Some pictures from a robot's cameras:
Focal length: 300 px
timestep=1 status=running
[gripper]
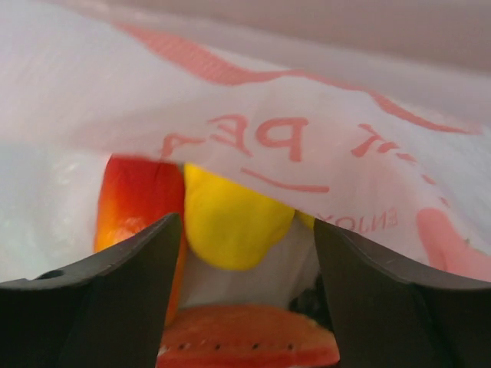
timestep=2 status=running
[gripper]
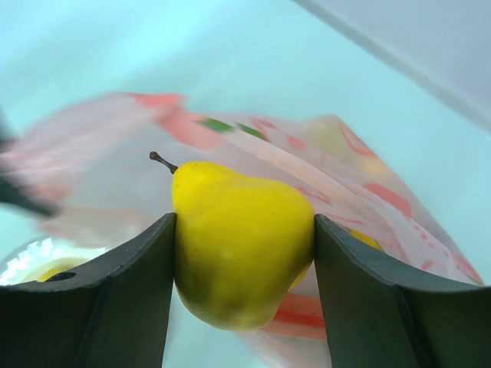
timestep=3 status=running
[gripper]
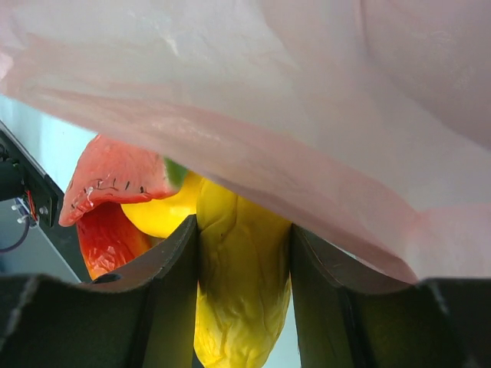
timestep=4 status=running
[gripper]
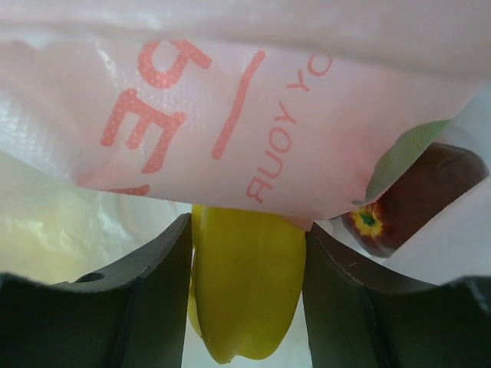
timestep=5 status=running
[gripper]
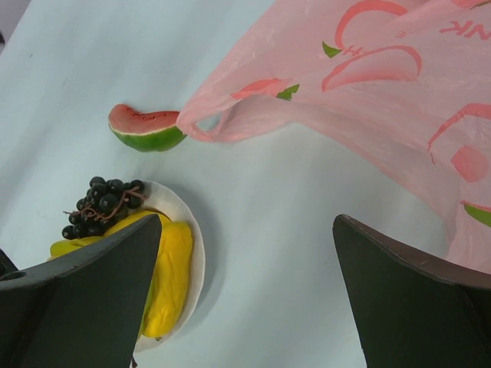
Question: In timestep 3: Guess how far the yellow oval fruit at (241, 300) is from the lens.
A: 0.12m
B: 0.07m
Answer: A: 0.12m

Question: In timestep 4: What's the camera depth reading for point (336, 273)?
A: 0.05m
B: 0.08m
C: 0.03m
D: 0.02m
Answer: B: 0.08m

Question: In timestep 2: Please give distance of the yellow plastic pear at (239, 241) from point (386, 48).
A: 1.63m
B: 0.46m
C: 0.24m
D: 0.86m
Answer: B: 0.46m

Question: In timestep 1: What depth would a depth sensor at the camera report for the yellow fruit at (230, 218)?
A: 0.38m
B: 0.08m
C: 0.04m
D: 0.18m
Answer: D: 0.18m

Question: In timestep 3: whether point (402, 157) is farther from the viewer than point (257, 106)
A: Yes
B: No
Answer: B: No

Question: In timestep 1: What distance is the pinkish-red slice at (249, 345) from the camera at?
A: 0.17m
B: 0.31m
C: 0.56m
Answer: A: 0.17m

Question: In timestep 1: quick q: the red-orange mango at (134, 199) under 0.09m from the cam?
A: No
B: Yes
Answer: A: No

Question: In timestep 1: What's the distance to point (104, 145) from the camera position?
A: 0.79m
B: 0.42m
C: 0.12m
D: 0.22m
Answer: D: 0.22m

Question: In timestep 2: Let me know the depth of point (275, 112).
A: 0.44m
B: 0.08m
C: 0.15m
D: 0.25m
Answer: A: 0.44m

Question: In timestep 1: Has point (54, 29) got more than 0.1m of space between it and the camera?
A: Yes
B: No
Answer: A: Yes

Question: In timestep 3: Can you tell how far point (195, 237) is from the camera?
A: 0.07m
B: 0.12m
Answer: B: 0.12m

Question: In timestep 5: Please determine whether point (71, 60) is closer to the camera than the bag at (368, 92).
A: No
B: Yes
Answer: A: No

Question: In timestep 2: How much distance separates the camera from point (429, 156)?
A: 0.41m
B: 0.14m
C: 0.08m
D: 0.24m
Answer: A: 0.41m

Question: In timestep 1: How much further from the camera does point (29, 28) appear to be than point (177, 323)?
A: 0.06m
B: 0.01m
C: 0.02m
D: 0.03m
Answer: D: 0.03m

